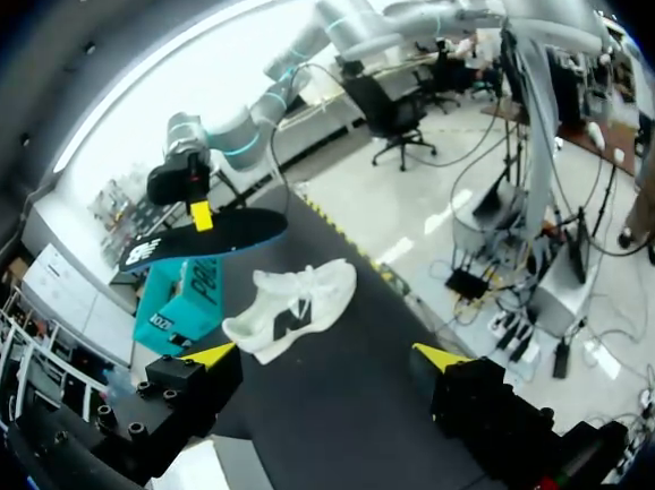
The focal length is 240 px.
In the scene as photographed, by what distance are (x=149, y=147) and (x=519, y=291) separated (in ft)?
12.768

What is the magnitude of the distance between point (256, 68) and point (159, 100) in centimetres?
135.8

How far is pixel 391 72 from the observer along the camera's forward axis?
100.42 inches

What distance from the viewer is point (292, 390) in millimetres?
389

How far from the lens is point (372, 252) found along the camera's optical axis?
158.9 centimetres

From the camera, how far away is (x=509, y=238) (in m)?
0.864

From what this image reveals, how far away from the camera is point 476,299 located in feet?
3.044

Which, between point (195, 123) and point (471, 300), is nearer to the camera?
point (195, 123)

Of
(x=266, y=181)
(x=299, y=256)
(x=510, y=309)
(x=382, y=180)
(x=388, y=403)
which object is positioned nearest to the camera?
(x=388, y=403)

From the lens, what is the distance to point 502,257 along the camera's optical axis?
3.091 feet

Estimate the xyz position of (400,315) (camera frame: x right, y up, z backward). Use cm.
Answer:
(13.3, -12.7, -40.8)

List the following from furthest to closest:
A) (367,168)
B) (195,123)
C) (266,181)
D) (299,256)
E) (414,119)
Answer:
(266,181) > (367,168) > (414,119) > (299,256) > (195,123)

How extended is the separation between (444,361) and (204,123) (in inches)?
22.03

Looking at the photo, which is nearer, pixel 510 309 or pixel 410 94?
pixel 510 309

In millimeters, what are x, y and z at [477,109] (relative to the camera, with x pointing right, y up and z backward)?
(2042, 1890, -2410)

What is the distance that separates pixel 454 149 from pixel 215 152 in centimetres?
283.3

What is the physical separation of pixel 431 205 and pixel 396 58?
312.7cm

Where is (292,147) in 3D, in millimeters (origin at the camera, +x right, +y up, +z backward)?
(-505, 1439, -3302)

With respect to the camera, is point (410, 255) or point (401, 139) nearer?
point (410, 255)

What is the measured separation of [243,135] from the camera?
1.522 feet

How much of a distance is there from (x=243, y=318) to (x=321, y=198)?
2.001 m

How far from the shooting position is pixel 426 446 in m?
0.231

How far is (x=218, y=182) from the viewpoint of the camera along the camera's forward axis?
3.002m
